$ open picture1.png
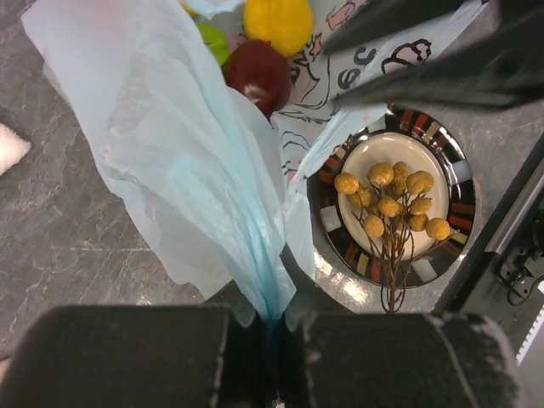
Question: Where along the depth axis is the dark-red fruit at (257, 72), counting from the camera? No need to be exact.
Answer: Approximately 0.32 meters.

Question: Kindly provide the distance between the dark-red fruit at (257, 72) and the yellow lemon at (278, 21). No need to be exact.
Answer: Approximately 0.07 meters.

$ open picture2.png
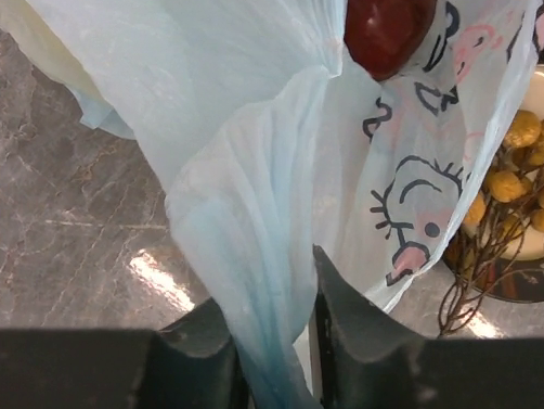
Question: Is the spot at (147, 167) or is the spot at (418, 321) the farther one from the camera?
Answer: The spot at (418, 321).

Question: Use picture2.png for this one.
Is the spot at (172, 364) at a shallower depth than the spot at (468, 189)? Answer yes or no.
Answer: Yes.

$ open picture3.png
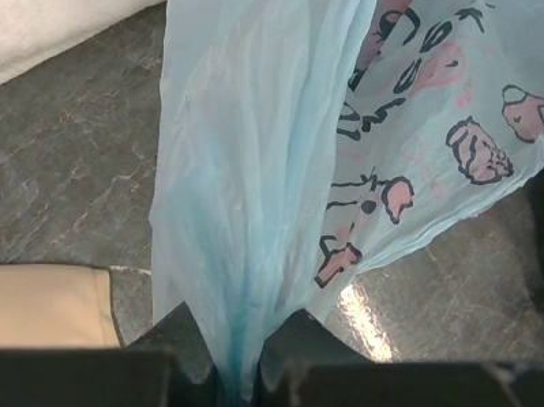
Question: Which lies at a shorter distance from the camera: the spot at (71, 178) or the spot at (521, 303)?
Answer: The spot at (71, 178).

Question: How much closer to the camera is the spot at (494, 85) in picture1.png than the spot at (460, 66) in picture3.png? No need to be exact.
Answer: 0.17 meters.

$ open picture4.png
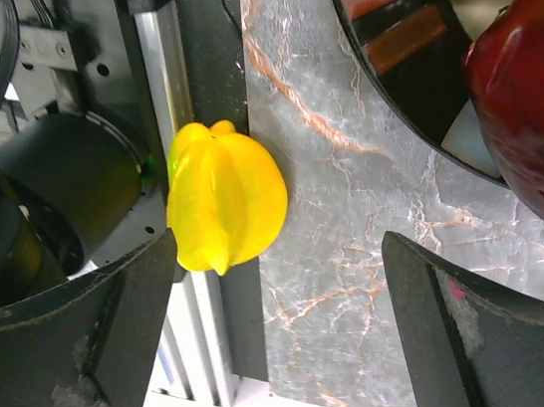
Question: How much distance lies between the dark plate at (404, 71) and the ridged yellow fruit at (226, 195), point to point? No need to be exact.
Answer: Approximately 0.09 meters.

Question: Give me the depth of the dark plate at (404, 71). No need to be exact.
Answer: Approximately 0.13 meters.

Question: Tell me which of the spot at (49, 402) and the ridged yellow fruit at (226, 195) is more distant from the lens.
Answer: The ridged yellow fruit at (226, 195).

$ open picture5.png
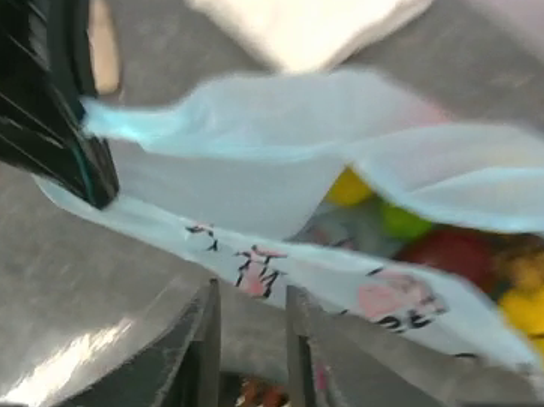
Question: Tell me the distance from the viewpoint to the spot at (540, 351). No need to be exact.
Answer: Approximately 0.47 meters.

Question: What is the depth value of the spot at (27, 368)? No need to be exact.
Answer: Approximately 0.49 meters.

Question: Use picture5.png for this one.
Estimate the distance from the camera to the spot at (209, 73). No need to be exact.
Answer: Approximately 0.61 meters.

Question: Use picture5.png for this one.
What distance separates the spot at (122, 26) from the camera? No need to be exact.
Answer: Approximately 0.63 meters.

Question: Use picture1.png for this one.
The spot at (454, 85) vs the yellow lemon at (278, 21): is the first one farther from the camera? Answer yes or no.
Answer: No.

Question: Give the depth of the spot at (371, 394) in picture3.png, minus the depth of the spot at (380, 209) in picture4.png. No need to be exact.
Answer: -0.17 meters.

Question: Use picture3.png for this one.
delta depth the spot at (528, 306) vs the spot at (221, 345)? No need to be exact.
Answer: Approximately 0.31 meters.

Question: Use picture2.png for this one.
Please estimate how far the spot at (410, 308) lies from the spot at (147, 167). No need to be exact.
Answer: Approximately 0.23 meters.

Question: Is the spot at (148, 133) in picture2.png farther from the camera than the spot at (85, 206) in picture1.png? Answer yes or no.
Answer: No.

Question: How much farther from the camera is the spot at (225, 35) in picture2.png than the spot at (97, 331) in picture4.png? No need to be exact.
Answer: 0.11 meters.

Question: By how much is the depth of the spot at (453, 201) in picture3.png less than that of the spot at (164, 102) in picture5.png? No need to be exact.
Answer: 0.33 meters.

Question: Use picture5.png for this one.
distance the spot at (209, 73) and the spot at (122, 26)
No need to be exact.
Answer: Approximately 0.11 meters.

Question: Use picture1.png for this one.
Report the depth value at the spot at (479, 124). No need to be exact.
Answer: Approximately 0.48 meters.

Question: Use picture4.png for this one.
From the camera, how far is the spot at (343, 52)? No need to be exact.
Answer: Approximately 0.16 meters.

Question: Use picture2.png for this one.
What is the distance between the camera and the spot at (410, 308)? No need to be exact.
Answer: Approximately 0.34 meters.

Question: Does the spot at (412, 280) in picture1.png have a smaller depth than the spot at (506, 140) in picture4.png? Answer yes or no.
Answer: No.

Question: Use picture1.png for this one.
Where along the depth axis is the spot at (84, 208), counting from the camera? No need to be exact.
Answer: Approximately 0.33 meters.

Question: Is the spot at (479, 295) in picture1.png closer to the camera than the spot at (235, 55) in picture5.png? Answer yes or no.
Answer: Yes.

